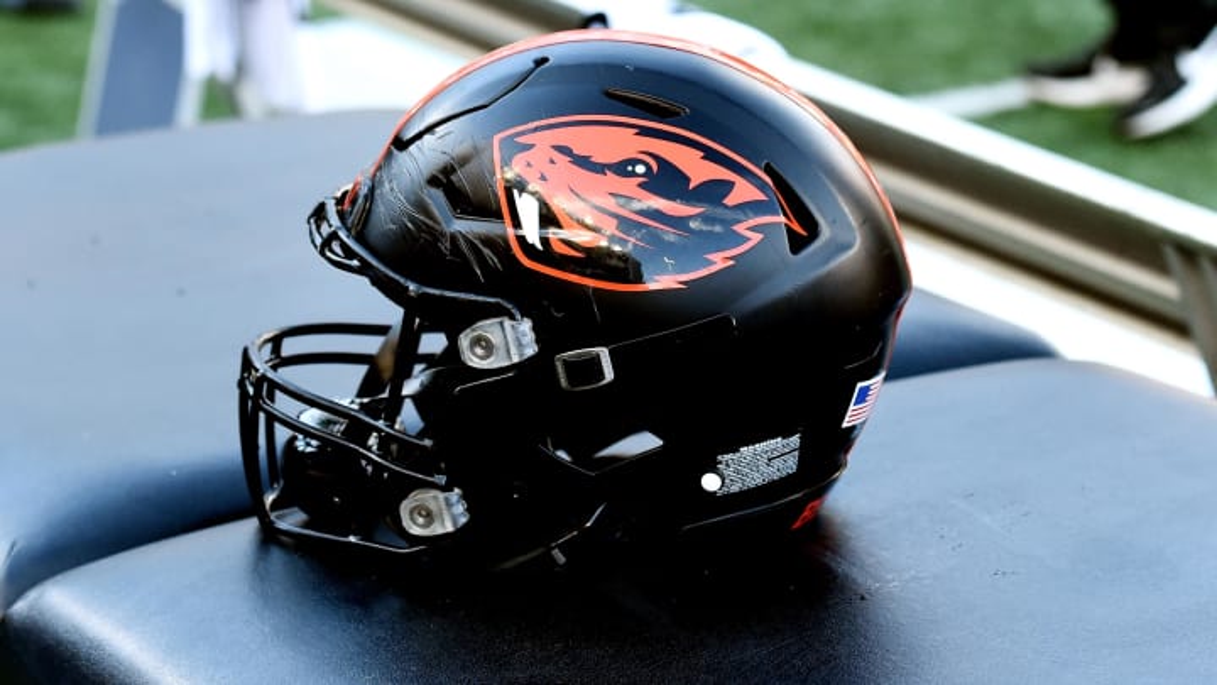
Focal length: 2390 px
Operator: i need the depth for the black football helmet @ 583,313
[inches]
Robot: approximately 44.5 inches
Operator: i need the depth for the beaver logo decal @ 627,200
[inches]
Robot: approximately 44.3 inches
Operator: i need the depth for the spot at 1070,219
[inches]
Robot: approximately 65.6 inches
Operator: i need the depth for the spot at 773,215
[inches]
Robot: approximately 44.5 inches
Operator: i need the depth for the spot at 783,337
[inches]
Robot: approximately 44.8 inches
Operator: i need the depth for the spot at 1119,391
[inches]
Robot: approximately 54.3 inches
